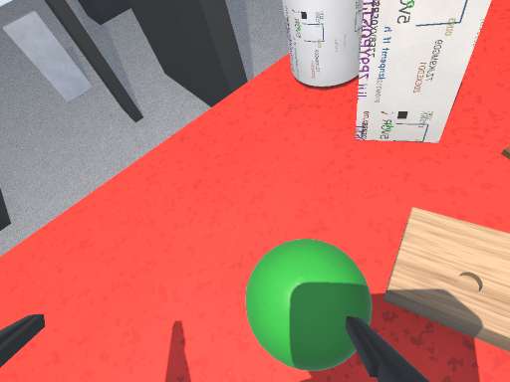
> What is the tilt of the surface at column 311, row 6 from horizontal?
90 deg.
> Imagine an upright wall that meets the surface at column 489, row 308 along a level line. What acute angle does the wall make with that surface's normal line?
0 deg.
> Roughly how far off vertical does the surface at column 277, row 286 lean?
68 deg.
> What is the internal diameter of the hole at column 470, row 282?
1.0 centimeters.
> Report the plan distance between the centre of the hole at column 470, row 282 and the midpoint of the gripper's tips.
10.9 centimeters.
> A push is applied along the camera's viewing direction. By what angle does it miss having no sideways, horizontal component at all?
37 deg.
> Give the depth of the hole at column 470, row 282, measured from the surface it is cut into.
0.4 centimeters.
